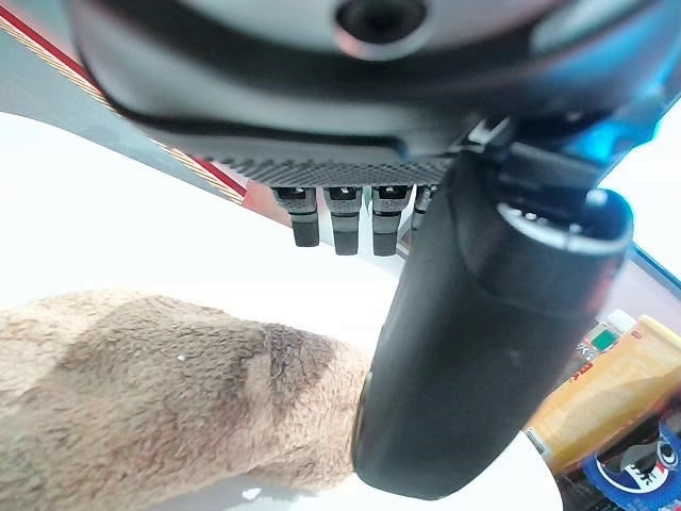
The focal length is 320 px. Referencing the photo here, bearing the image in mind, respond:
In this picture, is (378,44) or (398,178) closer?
(378,44)

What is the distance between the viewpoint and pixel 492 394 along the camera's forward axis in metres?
0.060

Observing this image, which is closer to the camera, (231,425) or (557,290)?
(557,290)

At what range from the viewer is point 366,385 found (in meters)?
0.081

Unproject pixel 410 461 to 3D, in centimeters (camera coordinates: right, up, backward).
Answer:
(1.1, -4.1, -6.9)

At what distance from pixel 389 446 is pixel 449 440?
1.3 cm

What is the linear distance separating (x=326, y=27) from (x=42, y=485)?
0.128 meters

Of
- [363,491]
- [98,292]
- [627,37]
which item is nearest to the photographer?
[627,37]

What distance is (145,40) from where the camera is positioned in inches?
1.74

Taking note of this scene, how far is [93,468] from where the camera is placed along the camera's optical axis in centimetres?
9.1

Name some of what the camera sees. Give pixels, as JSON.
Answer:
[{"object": "cloth", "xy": [160, 394]}]

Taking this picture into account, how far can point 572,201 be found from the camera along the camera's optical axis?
52 millimetres

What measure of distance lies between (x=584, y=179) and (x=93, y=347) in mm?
142

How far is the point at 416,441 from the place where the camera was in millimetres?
67

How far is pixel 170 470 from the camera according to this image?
0.100 meters

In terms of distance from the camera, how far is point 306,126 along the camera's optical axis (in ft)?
0.184

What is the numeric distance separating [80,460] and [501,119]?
0.440 feet

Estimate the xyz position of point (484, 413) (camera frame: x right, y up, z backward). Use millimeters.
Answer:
(24, -28, -62)
